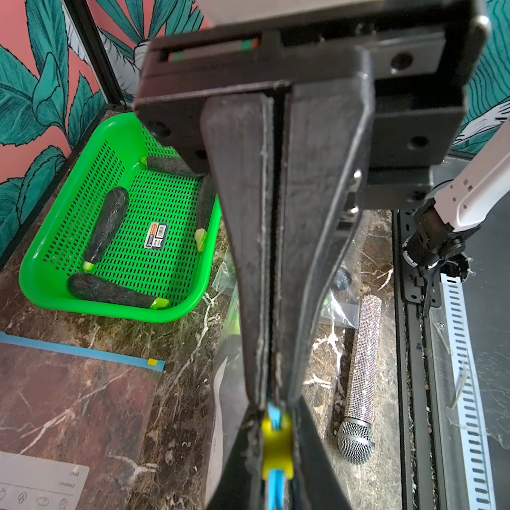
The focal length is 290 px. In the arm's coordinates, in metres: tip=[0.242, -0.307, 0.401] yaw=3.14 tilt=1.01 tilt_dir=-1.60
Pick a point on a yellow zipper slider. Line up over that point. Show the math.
Yellow zipper slider: at (276, 445)
Where the gripper would land: (277, 408)
Error right in the picture ~ -0.001 m
Error up in the picture ~ -0.009 m
Picture right, in the arm's axes = (cos(yaw), sin(yaw)) = (cos(3.14), sin(3.14)) = (-1.000, 0.002)
Picture up, in the arm's axes = (-sin(yaw), cos(yaw)) = (-0.002, -1.000)
Move = error right * picture right + error up * picture up = -0.001 * (-1.000, 0.002) + (-0.009) * (-0.002, -1.000) = (0.001, 0.009) m
Goal = tip + move = (0.242, -0.307) + (0.001, 0.009) = (0.243, -0.298) m
Length of the move = sqrt(0.001**2 + 0.009**2) = 0.009 m
Lined up to begin with (within 0.02 m)? 0.009 < 0.02, so yes
